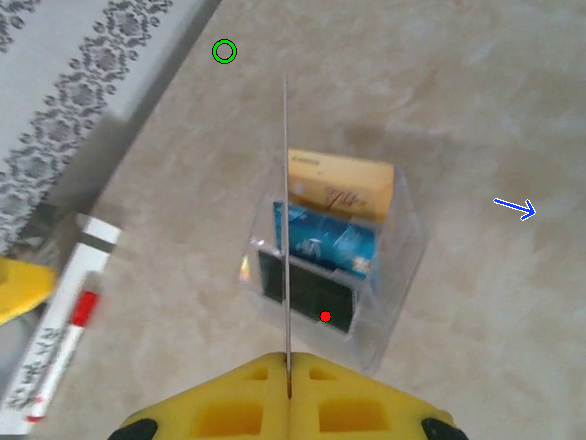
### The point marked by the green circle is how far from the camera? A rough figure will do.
529 mm

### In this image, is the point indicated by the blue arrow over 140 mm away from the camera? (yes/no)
Yes

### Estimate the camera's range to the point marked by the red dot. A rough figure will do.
251 mm

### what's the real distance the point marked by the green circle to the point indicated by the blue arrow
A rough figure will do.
422 mm

